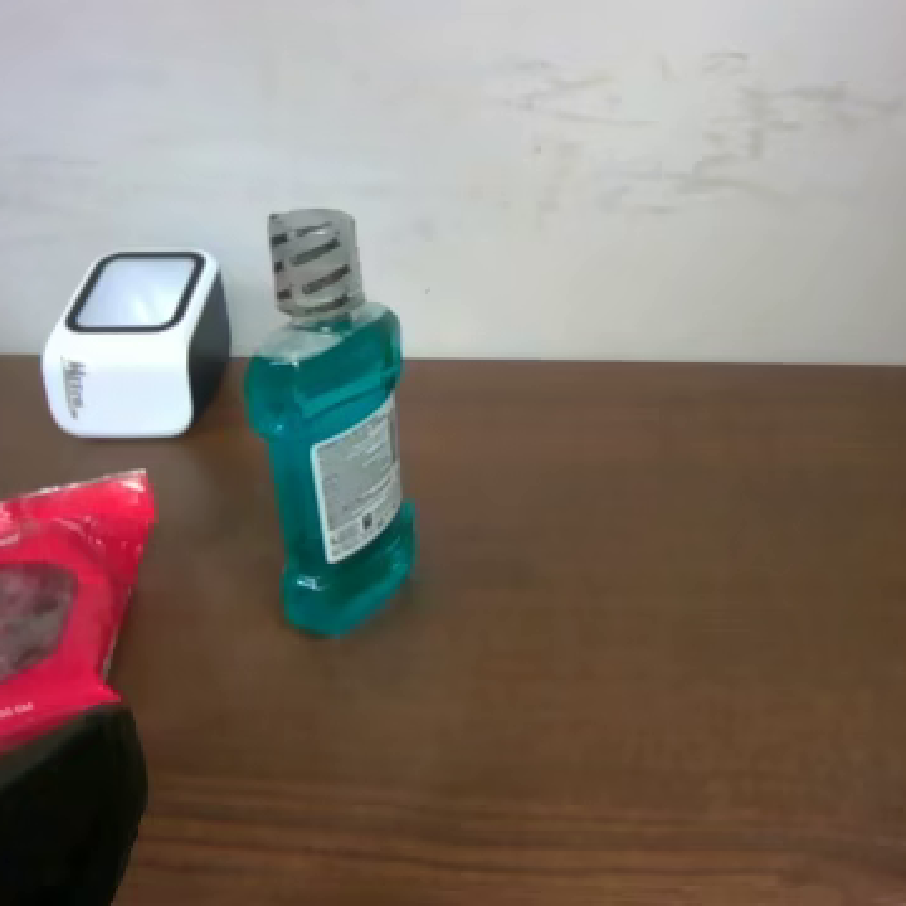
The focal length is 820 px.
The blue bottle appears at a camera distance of 30.1cm.
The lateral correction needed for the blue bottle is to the left.
